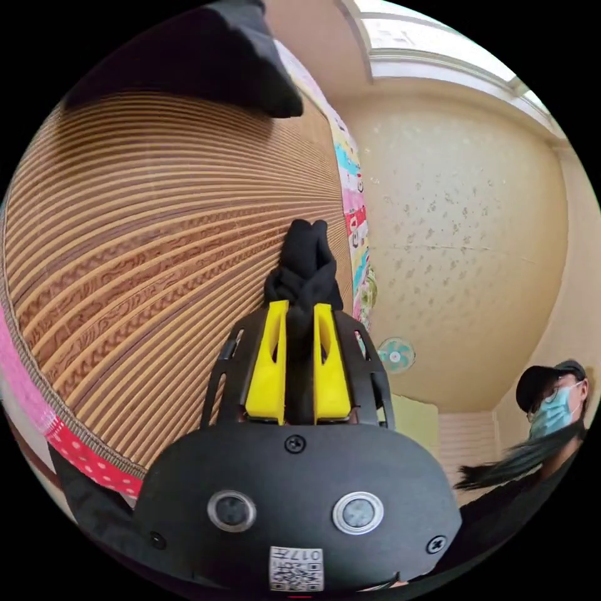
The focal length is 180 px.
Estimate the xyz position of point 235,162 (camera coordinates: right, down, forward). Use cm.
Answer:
(-7.4, -15.9, 14.7)

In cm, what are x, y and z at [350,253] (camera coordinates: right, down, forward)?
(20.2, -22.4, 70.7)

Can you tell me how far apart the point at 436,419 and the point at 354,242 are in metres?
2.574

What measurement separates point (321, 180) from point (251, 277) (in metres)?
0.356

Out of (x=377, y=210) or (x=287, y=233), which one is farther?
(x=377, y=210)

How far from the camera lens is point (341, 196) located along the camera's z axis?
21.92 inches

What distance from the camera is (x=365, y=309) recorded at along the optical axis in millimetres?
1196

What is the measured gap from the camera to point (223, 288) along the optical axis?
6.41 inches

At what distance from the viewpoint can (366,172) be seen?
102.0 centimetres

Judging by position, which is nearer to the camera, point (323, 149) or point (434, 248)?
point (323, 149)

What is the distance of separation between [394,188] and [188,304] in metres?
1.444

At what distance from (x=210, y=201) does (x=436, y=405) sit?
3.070 m

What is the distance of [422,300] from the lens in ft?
4.428

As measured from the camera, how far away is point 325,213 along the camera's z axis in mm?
410

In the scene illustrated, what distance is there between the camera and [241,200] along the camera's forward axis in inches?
6.63

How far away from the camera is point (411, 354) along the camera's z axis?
136.5 centimetres

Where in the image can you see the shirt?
(303, 267)
